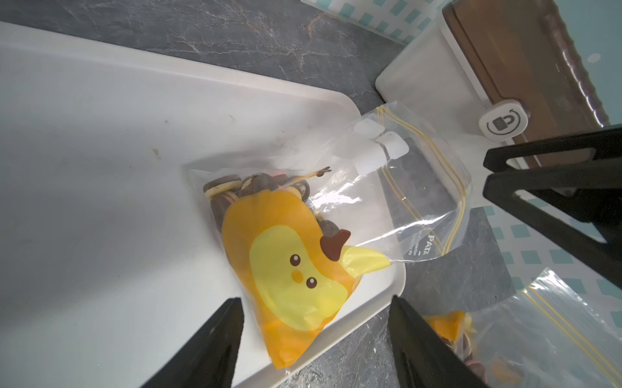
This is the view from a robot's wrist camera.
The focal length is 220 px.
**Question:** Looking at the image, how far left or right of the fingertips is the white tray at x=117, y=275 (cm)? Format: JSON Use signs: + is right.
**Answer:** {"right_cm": -13.1}

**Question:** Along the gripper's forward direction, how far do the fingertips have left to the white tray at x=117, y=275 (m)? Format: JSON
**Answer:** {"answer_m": 0.042}

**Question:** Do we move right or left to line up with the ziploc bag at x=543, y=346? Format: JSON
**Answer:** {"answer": "right"}

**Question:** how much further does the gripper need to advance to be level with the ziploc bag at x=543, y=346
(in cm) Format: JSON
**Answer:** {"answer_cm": 5.2}

